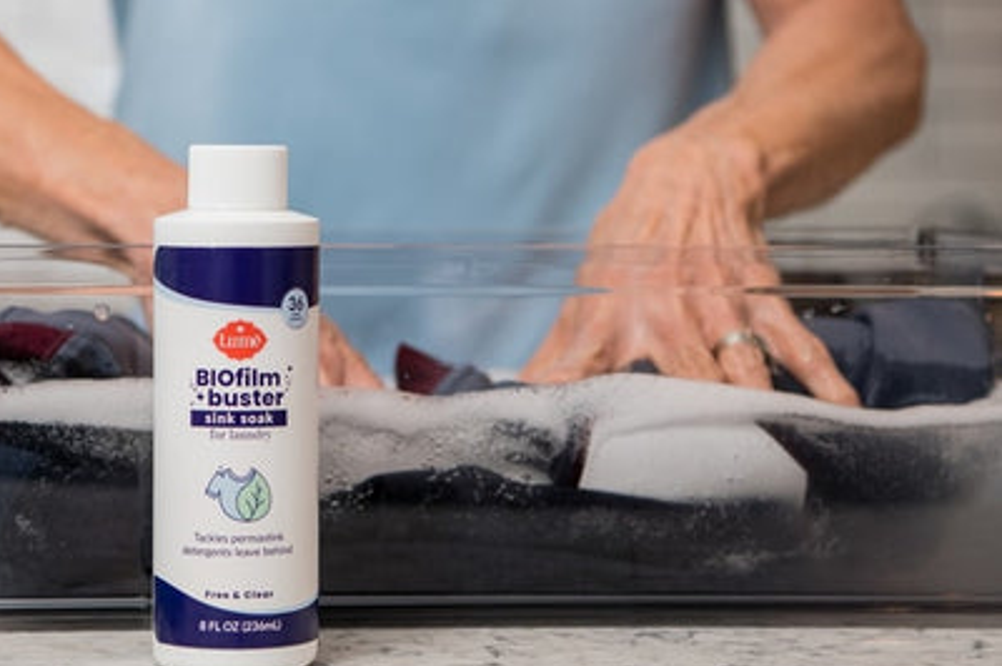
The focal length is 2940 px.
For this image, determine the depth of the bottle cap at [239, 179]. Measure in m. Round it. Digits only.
0.86
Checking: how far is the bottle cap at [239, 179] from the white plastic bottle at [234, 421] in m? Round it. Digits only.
0.07
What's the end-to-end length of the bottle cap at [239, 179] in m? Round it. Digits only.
0.03
